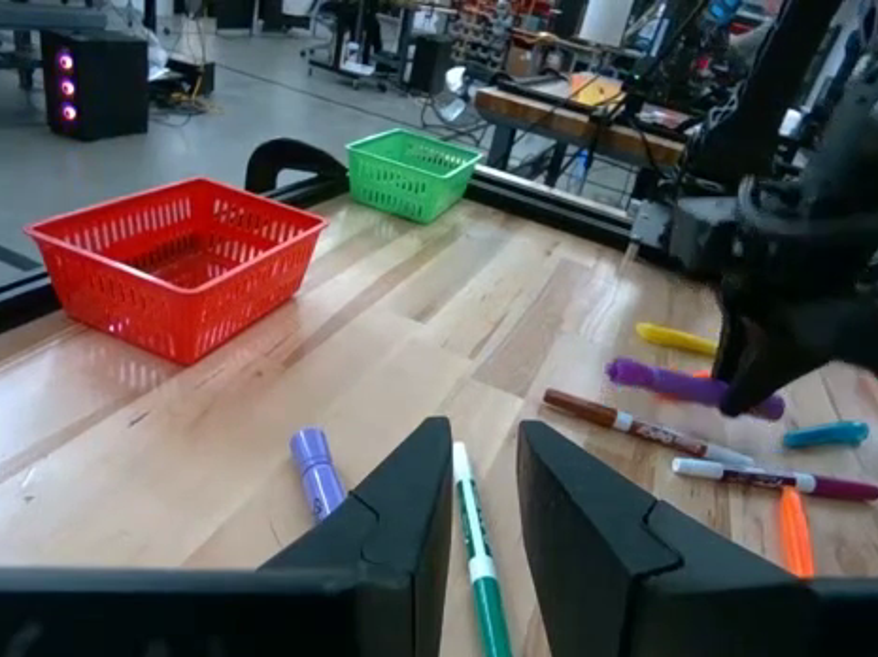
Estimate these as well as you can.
Compare the depth of the purple marker @ (703, 389) and the green marker @ (488, 595); which is closer to the camera? The green marker is closer to the camera.
Compare the depth of the red basket @ (178, 261) and the yellow marker @ (659, 336); which is closer to the camera? The red basket is closer to the camera.
Checking: how far is the green basket @ (408, 170) from my camera right now? The camera is 0.63 metres from the green basket @ (408, 170).
Set the gripper width for the red basket @ (178, 261): how wide is it? 0.16 metres, roughly.
need distance the green marker @ (488, 595) to the green basket @ (408, 170) Just about 0.47 metres.
